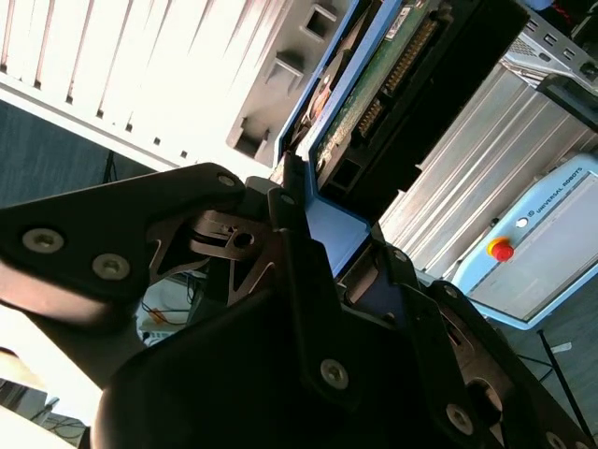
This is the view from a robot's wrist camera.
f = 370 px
Camera-wise, pixel (583, 29) or pixel (146, 327), which is closer?
=> pixel (583, 29)
Work out how far pixel (582, 264) is from pixel (525, 111). [millimetres] Digits only.
=> 292
Please tell me whether pixel (381, 47) or pixel (170, 301) is farther from the camera.
=> pixel (170, 301)
